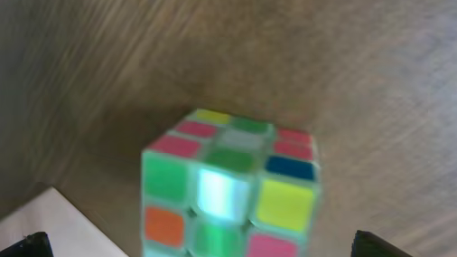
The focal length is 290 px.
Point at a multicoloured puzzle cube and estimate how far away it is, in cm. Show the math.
Pixel: (231, 185)
Opposite edges: (142, 191), (310, 226)
Apparent span = sqrt((310 - 142)^2 + (226 - 191)^2) = 172 px
Physical span ≈ 5.6 cm
Distance from the camera = focal length * physical span / apparent span = 290 * 5.6 / 172 = 9.4 cm
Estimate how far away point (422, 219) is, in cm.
13.3
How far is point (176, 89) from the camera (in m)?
0.145
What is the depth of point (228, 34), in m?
0.129
